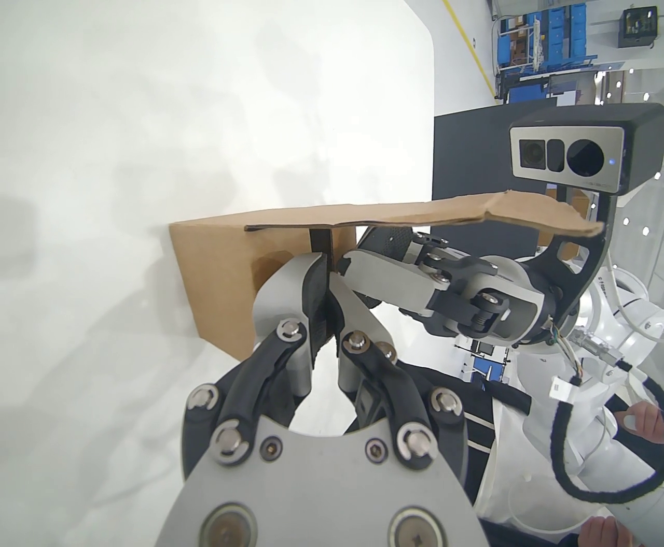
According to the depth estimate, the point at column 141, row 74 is 12.2 centimetres from the camera.
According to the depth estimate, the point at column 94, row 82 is 10.7 centimetres from the camera.
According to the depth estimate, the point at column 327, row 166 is 24.9 centimetres from the camera.
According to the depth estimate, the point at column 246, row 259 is 11.4 centimetres from the camera.
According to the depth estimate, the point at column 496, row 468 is 56.2 centimetres from the camera.
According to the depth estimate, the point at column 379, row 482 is 5.1 centimetres from the camera.
